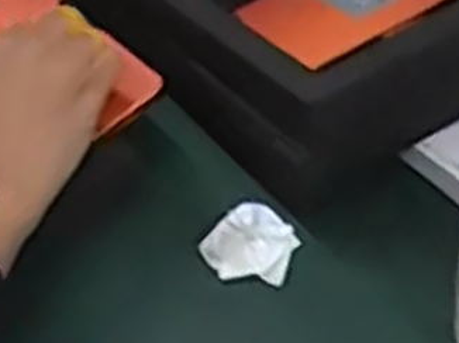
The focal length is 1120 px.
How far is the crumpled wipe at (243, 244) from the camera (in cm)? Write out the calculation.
Endpoints: (215, 223), (283, 284)
Actual span ≈ 4.8 cm
Span in pixels = √((283 − 215)² + (284 − 223)²) = 91 px
Depth = focal length × actual span ÷ span in pixels = 1120 × 4.8 ÷ 91 = 59.1 cm
